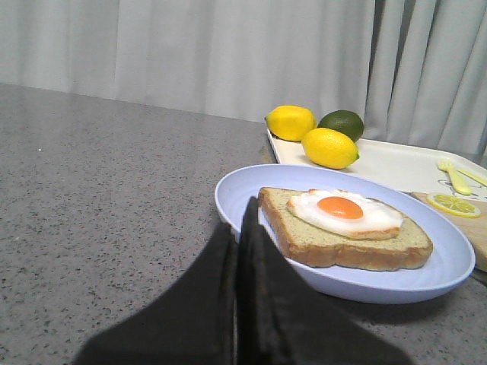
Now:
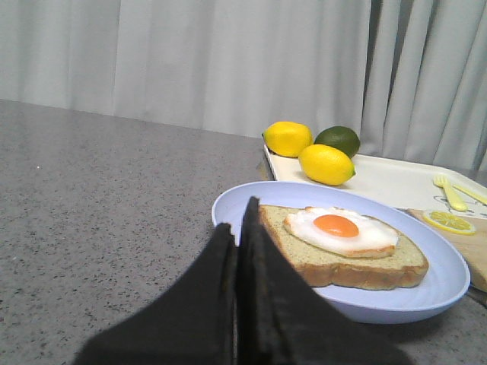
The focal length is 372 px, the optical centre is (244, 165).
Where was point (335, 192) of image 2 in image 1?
[339, 175]
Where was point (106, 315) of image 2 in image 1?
[109, 293]
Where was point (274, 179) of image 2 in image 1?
[277, 162]
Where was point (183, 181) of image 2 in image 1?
[185, 164]
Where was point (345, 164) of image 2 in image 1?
[349, 148]
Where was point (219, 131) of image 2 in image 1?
[221, 116]
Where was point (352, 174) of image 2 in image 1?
[356, 158]
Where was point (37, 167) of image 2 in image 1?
[39, 150]
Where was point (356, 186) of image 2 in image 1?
[360, 170]
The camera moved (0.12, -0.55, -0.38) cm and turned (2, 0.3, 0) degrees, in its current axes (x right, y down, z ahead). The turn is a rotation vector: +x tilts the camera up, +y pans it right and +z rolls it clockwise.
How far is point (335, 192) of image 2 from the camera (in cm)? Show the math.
Same point in image 1: (339, 175)
Lens distortion: small
Corrected for the turn = (339, 175) rotated by (-2, -0.3, 0) degrees = (337, 188)
Disparity in y = 188 - 192 = -4 px, too small to triangulate
Depth ≈ 44.5 cm
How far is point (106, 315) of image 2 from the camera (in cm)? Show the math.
Same point in image 1: (109, 293)
Lens distortion: small
Corrected for the turn = (109, 293) rotated by (-2, -0.3, 0) degrees = (105, 308)
Disparity in y = 308 - 315 = -7 px, too small to triangulate
Depth ≈ 23.8 cm
